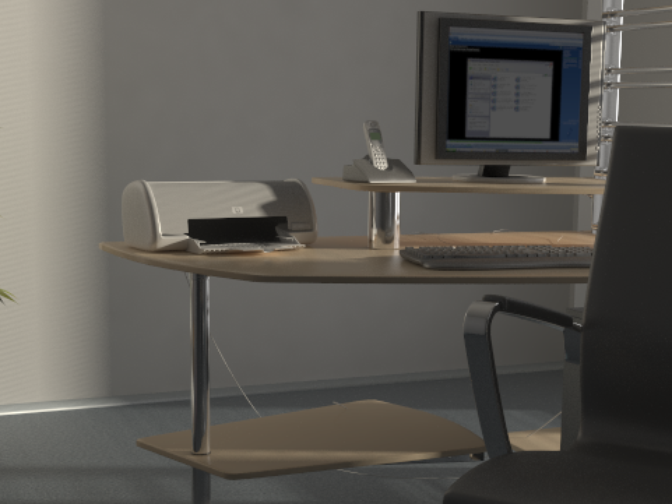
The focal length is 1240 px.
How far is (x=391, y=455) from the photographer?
283cm

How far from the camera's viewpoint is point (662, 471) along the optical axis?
6.08ft

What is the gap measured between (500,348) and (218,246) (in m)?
2.44

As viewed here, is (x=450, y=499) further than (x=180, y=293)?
No

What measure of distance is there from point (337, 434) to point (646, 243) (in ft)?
3.81

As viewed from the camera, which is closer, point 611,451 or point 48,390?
point 611,451

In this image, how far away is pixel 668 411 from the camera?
2054mm

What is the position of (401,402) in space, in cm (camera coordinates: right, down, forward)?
(24, 56, 457)

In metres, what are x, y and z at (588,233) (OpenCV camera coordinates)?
(0.72, -0.05, 3.52)

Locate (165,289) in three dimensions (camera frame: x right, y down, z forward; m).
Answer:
(-0.62, 0.14, 4.55)

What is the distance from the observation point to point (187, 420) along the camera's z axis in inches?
168

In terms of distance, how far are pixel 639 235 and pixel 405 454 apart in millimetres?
967

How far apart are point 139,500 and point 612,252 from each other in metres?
1.77

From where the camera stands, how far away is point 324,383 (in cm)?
480

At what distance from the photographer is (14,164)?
14.1 feet

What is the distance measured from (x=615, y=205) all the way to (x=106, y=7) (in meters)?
2.67

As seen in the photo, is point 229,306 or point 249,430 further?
point 229,306

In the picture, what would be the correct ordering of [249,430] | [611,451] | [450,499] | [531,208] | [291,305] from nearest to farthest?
[450,499]
[611,451]
[249,430]
[291,305]
[531,208]

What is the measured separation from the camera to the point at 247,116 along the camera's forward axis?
4.60 metres

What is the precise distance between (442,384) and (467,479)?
3147 mm

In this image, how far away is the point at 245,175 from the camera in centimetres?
461

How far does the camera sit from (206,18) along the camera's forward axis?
4496 millimetres

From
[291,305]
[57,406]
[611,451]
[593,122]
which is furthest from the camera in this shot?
[291,305]
